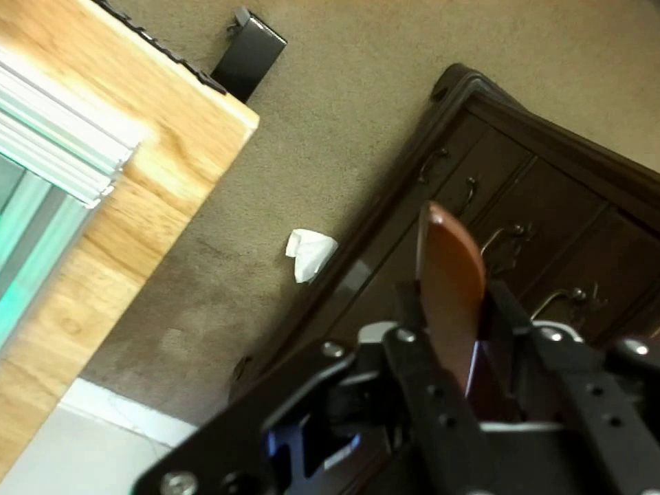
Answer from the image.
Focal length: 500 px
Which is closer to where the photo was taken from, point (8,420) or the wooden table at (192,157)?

the wooden table at (192,157)

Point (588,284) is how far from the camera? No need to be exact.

16 inches

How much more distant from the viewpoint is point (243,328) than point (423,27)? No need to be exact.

10 inches

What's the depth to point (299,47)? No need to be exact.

39 inches

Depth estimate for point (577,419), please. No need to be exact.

3 inches

